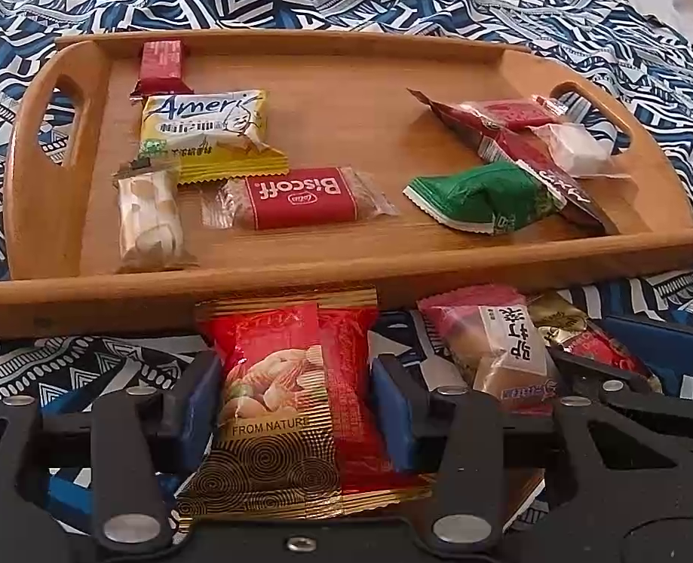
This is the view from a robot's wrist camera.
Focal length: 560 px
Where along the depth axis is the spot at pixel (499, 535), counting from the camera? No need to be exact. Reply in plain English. Looks like 62 mm.
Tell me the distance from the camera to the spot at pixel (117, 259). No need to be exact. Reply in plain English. The camera is 219 mm from the spot at pixel (117, 259).
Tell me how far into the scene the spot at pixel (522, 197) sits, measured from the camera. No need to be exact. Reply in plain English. 254 mm from the camera.
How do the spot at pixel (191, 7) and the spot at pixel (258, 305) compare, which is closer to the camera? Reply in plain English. The spot at pixel (258, 305) is closest.
